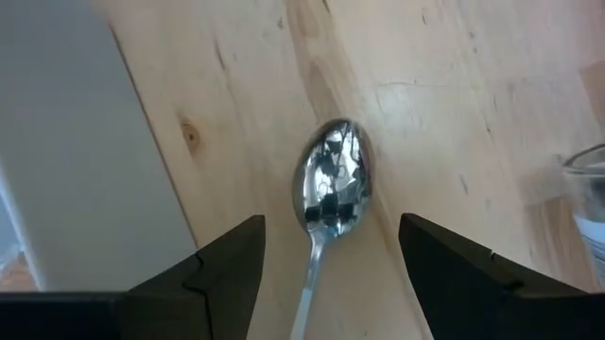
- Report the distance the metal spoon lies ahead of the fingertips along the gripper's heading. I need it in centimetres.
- 2.3 centimetres
